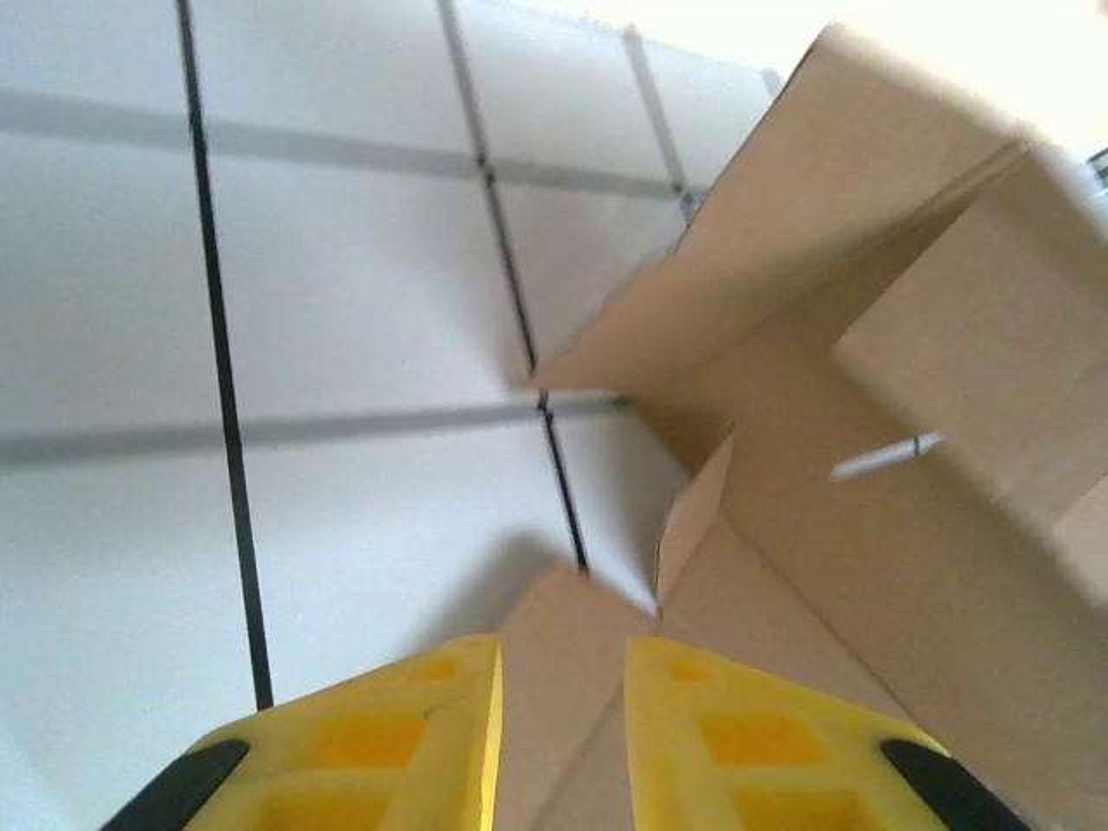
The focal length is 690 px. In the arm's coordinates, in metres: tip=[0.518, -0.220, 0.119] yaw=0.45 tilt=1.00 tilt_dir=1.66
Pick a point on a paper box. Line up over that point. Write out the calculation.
Paper box: pixel (894, 234)
Going straight down, the gripper lands at: (362, 702)
Offset right in the image ~ 0.081 m
Offset up in the image ~ 0.097 m
Image right, in the arm's axes = (cos(yaw), sin(yaw)) = (cos(0.45), sin(0.45)) = (0.900, 0.435)
Image up, in the arm's axes = (-sin(yaw), cos(yaw)) = (-0.435, 0.900)
Move = offset right * image right + offset up * image up = 0.081 * (0.900, 0.435) + 0.097 * (-0.435, 0.900) = (0.031, 0.123) m
Target = tip + move = (0.518, -0.220) + (0.031, 0.123) = (0.549, -0.097) m
Distance to move = sqrt(0.031**2 + 0.123**2) = 0.127 m
Lined up before moving (within 0.02 m)? 0.127 >= 0.02, so no
